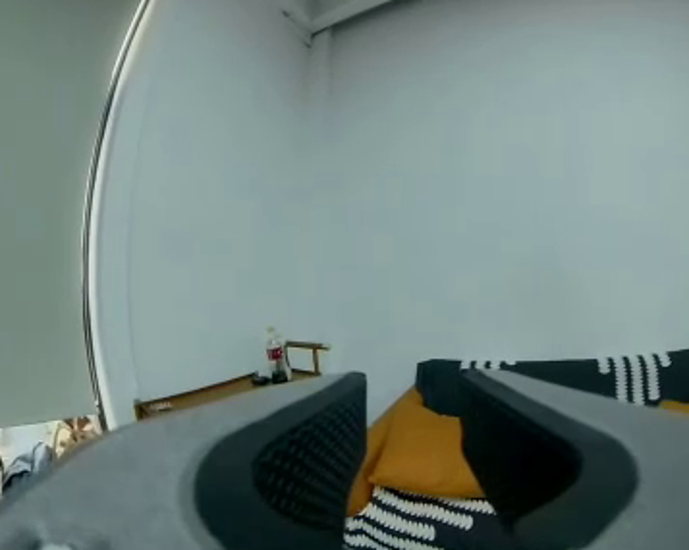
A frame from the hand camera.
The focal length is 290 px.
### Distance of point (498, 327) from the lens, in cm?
about 116.8 centimeters

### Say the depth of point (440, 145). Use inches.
about 50.1 inches

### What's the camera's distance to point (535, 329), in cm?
about 107.3 centimeters

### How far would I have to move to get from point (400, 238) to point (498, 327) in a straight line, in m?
about 0.636 meters

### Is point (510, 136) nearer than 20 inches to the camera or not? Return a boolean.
false

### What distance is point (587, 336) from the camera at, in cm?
about 94.3 centimeters

